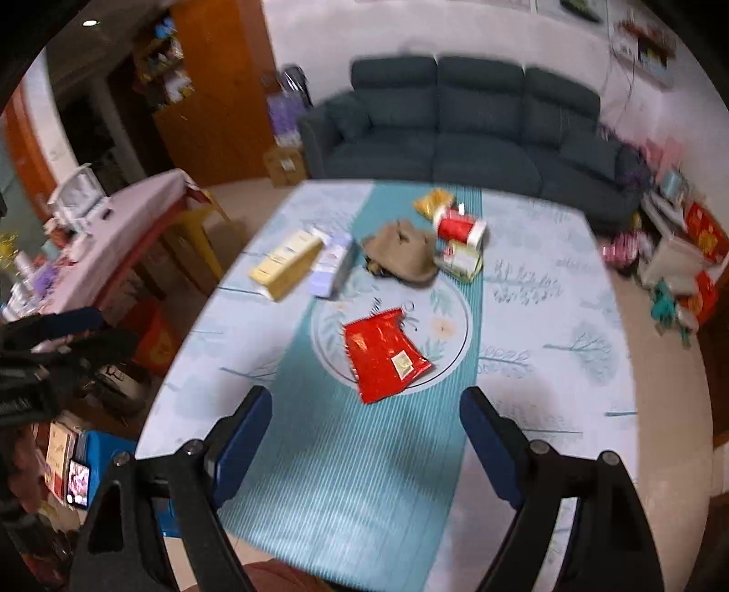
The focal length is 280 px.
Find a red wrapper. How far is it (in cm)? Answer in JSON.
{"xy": [386, 360], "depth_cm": 30.4}
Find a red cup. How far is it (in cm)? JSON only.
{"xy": [451, 225], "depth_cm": 38.3}
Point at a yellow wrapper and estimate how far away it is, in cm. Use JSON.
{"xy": [426, 206], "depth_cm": 45.3}
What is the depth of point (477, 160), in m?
1.22
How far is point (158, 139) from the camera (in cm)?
190.8
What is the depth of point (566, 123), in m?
1.11
